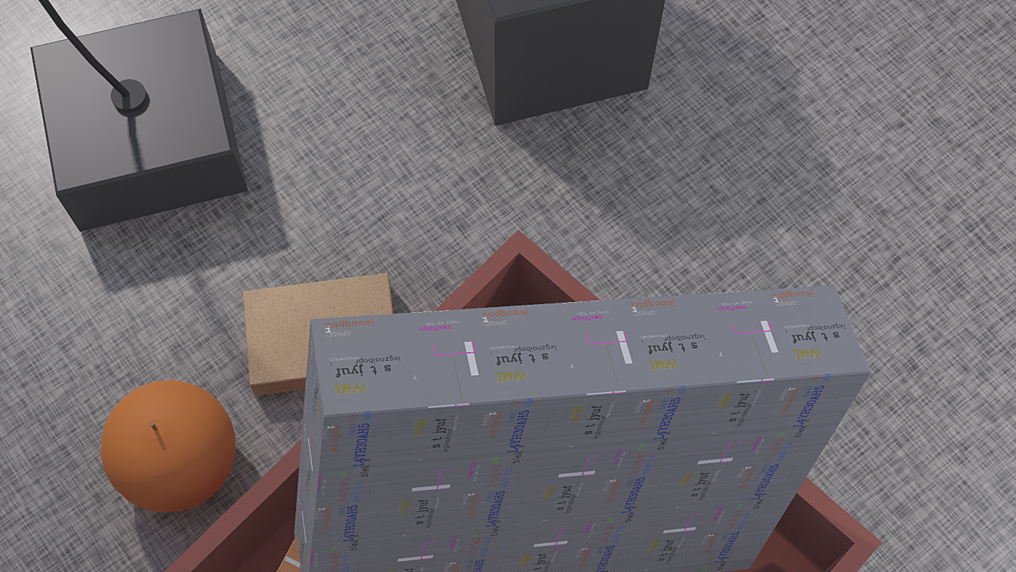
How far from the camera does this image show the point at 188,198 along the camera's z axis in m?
1.012

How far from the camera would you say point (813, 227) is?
1.020m

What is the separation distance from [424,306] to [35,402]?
0.271 m

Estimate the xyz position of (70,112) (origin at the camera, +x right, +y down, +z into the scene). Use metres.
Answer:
(-0.301, -0.119, 0.980)

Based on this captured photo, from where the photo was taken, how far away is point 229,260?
3.305ft

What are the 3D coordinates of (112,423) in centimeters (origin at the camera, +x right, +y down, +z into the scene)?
(-24.7, 8.6, 89.2)

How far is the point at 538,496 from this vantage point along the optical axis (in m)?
0.744

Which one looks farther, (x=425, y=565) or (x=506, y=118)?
(x=506, y=118)

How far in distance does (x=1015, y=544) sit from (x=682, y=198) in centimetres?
32.4

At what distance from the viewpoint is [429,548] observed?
76.7 cm

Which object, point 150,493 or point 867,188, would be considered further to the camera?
point 867,188

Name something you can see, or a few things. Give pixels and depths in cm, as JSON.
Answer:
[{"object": "box", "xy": [568, 432], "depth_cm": 69.7}]

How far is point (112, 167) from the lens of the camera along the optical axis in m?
0.964

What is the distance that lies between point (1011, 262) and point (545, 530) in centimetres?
43.6

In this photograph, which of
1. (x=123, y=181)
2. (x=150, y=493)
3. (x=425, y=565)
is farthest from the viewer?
(x=123, y=181)

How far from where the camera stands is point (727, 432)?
28.69 inches

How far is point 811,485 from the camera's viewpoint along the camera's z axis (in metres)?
0.872

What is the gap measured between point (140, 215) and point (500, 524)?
1.320ft
